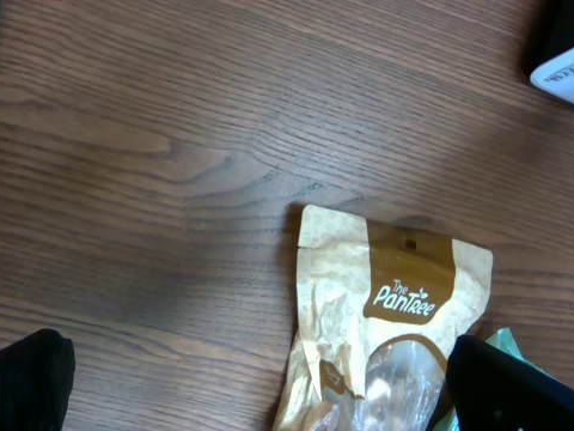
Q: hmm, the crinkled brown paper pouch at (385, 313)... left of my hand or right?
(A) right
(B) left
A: (A)
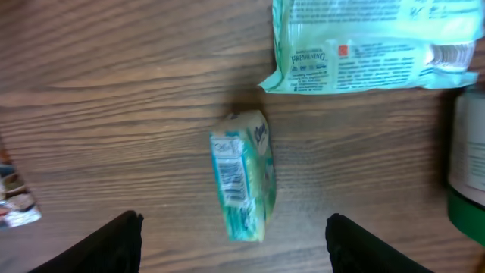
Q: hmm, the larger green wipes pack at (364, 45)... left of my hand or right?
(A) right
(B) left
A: (A)
